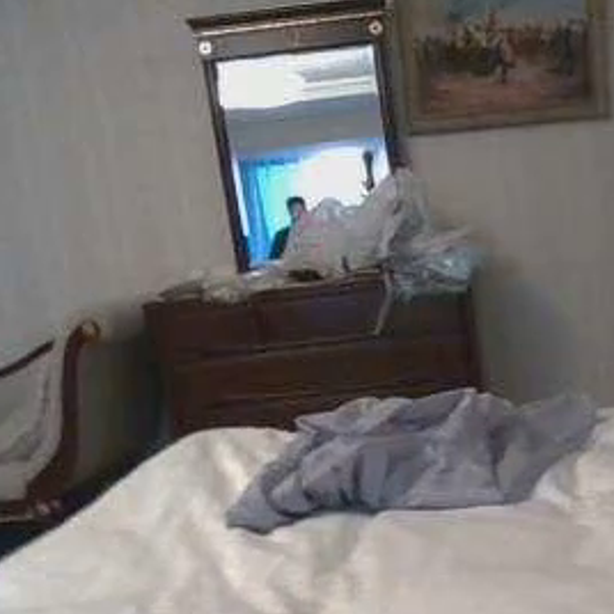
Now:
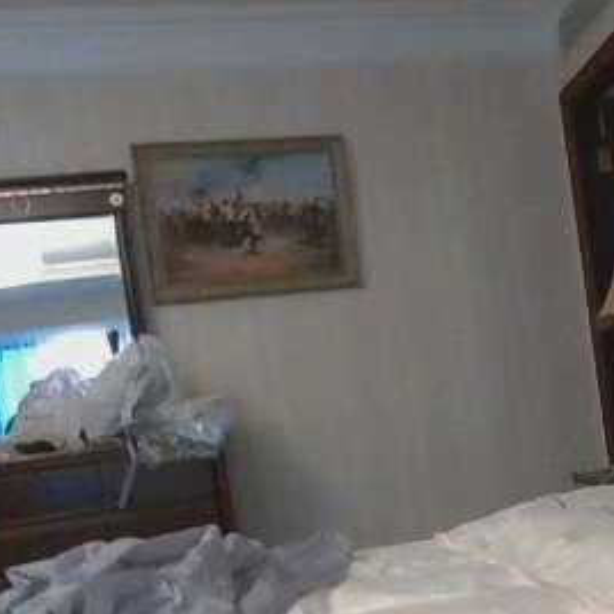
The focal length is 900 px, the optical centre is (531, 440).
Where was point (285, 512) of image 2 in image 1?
[528, 350]
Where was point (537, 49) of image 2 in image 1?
out of view
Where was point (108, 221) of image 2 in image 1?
[368, 49]
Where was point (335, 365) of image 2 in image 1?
[580, 201]
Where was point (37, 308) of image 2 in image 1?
[305, 139]
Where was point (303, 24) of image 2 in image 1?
out of view
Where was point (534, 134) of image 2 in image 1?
out of view
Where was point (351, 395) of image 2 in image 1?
[594, 232]
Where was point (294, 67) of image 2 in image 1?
out of view
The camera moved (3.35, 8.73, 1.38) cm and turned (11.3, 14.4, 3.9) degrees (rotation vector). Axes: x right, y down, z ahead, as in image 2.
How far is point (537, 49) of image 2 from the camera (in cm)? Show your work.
In image 1: out of view, so can't triangulate
Depth by eye ≈ 391.0 cm
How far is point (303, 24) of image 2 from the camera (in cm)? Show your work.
In image 1: out of view, so can't triangulate
Depth by eye ≈ 363.0 cm
